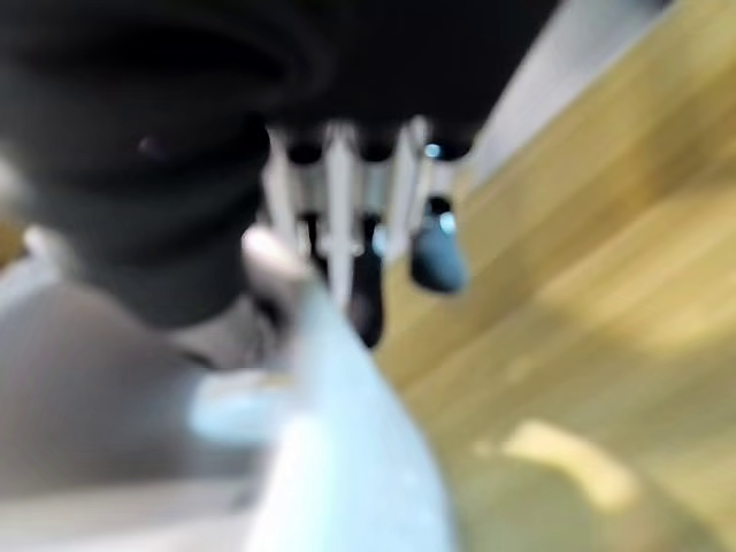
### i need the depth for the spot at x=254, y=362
11.9 cm

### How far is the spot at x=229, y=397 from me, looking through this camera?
13.0 cm

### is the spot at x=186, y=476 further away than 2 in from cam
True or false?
true

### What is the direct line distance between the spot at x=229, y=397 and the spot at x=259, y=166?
9.3 cm

